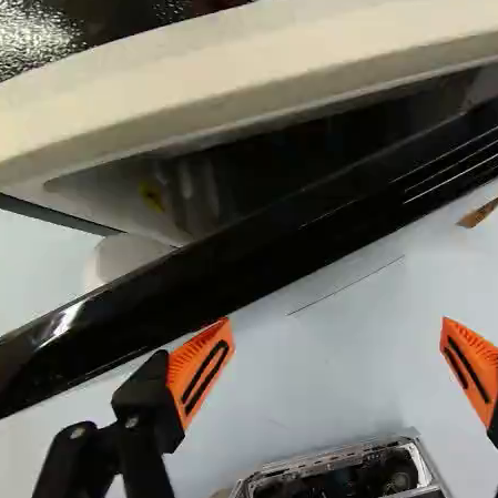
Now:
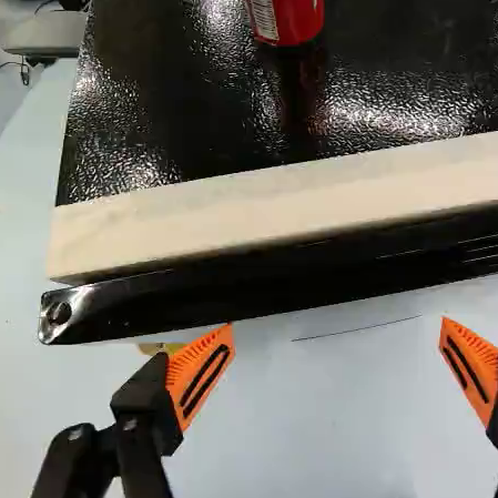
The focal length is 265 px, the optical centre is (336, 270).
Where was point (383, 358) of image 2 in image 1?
[369, 300]
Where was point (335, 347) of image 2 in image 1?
[321, 293]
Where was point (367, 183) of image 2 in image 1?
[267, 38]
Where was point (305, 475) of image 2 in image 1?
[302, 410]
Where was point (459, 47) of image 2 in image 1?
out of view
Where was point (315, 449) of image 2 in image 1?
[309, 387]
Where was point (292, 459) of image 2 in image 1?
[288, 398]
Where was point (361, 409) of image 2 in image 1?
[350, 348]
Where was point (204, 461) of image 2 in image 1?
[206, 407]
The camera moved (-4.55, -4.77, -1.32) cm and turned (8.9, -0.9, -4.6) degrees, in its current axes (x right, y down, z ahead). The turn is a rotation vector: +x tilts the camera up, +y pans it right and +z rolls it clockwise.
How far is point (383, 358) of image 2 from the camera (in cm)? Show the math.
Match in image 1: (369, 300)
Lens distortion: small
Without the rotation = (369, 300) rotated by (-8.9, 0.9, 4.6) degrees = (370, 346)
Disparity in x = 370 - 383 = -13 px
Pixels from centre = 370 - 336 = 34 px
Depth = (focal length × move right - pixels from centre × move ahead) / disparity = (265 × (-4.55) - 34 × (-1.32)) / (-13) = (-1205.75 - (-44.88)) / (-13) = -1160.87 / (-13) = 89.3 cm
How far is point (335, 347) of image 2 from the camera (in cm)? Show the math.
Match in image 1: (321, 293)
Lens distortion: small
Without the rotation = (321, 293) rotated by (-8.9, 0.9, 4.6) degrees = (321, 334)
Disparity in x = 321 - 335 = -14 px
Pixels from centre = 321 - 336 = -15 px
Depth = (focal length × move right - pixels from centre × move ahead) / disparity = (265 × (-4.55) - (-15) × (-1.32)) / (-14) = (-1205.75 - 19.8) / (-14) = -1225.55 / (-14) = 87.5 cm
